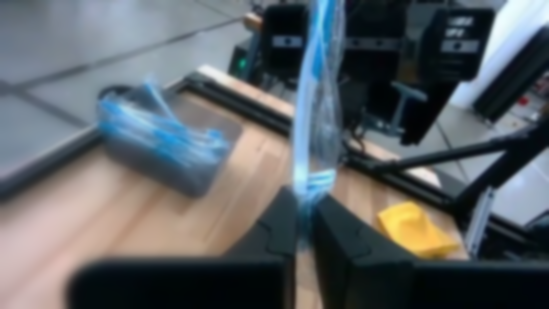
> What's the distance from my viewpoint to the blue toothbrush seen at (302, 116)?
around 4.1 inches
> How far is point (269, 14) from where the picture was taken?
around 9.8 inches
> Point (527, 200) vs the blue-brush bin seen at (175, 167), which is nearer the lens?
the blue-brush bin seen at (175, 167)
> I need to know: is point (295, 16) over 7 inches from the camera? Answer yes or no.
yes
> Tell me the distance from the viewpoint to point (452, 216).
around 27.0 inches
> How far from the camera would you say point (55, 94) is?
around 70.4 inches
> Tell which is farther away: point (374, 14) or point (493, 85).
point (493, 85)
